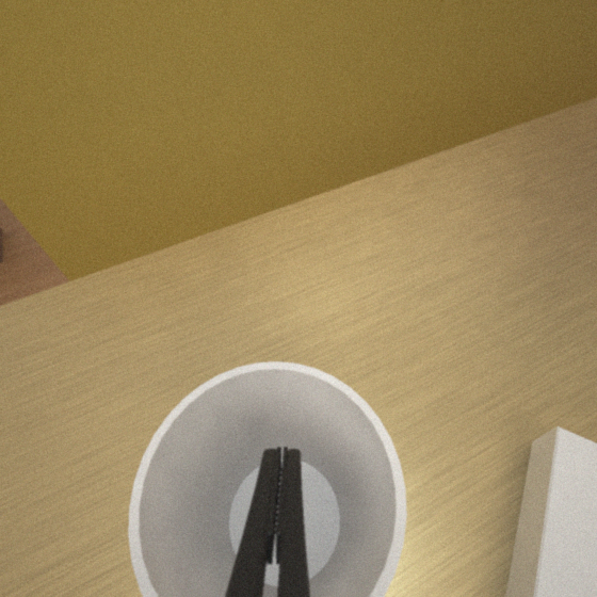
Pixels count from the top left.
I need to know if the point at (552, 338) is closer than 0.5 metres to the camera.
yes

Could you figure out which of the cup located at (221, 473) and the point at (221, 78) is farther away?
The point at (221, 78).

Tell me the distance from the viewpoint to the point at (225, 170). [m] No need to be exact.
About 0.61 metres.

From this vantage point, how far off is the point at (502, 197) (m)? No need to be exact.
0.32 metres, roughly.

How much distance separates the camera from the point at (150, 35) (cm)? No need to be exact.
44 centimetres or so.

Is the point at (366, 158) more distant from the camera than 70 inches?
no

